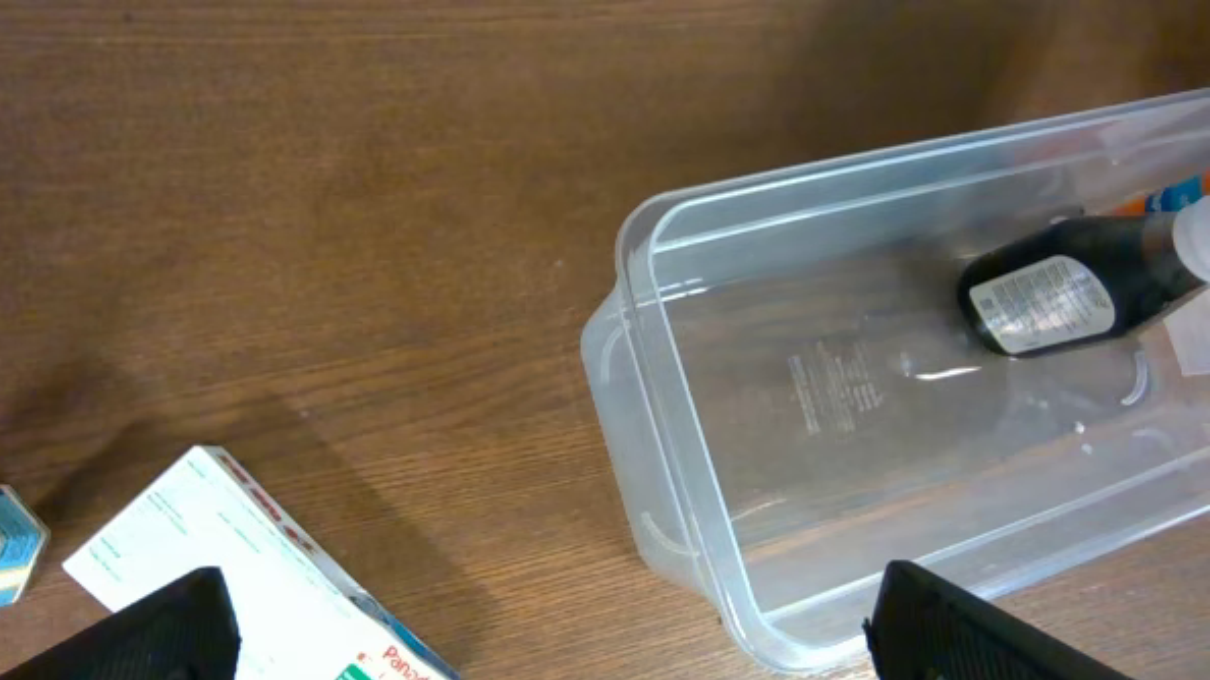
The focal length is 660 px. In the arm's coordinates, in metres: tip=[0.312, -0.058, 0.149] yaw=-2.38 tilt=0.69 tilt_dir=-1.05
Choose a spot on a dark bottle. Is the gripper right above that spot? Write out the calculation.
Dark bottle: at (1072, 286)
Spot straight below the gripper: (473, 545)
Error right in the picture ≈ 0.224 m
Error up in the picture ≈ 0.100 m
Picture right, in the arm's axes = (cos(yaw), sin(yaw)) = (cos(-2.38), sin(-2.38)) = (-0.724, -0.690)
Picture up, in the arm's axes = (-sin(yaw), cos(yaw)) = (0.690, -0.724)
Move = error right × picture right + error up × picture up = 0.224 × (-0.724, -0.690) + 0.100 × (0.690, -0.724) = (-0.093, -0.227) m
Goal = tip + move = (0.312, -0.058) + (-0.093, -0.227) = (0.219, -0.285) m
Distance to move = √((-0.093)² + (-0.227)²) = 0.245 m
Lined up (within 0.02 m)? 0.245 ≥ 0.02, so no
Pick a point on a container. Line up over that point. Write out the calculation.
Container: at (836, 444)
Spot straight below the gripper: (473, 545)
Error right in the picture ≈ 0.158 m
Error up in the picture ≈ 0.043 m
Picture right, in the arm's axes = (cos(yaw), sin(yaw)) = (cos(-2.38), sin(-2.38)) = (-0.724, -0.690)
Picture up, in the arm's axes = (-sin(yaw), cos(yaw)) = (0.690, -0.724)
Move = error right × picture right + error up × picture up = 0.158 × (-0.724, -0.690) + 0.043 × (0.690, -0.724) = (-0.085, -0.140) m
Goal = tip + move = (0.312, -0.058) + (-0.085, -0.140) = (0.227, -0.198) m
Distance to move = √((-0.085)² + (-0.140)²) = 0.164 m
Already lined up (within 0.02 m)? 0.164 ≥ 0.02, so no
